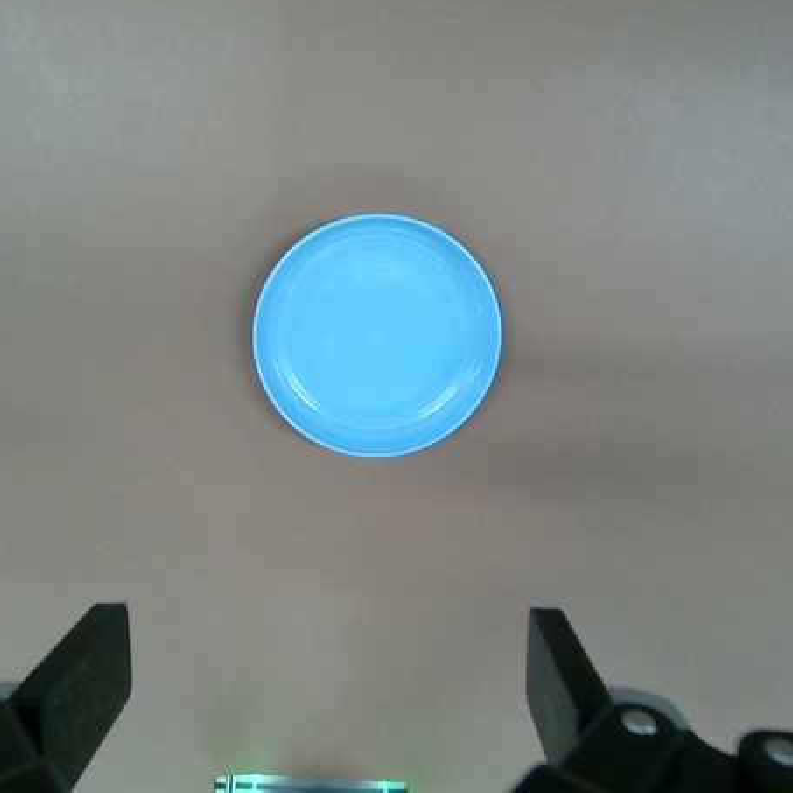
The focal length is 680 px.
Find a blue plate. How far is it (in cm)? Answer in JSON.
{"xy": [378, 312], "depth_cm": 55.1}
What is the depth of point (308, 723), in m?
0.661
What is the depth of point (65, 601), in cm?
61.1
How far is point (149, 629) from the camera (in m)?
0.624
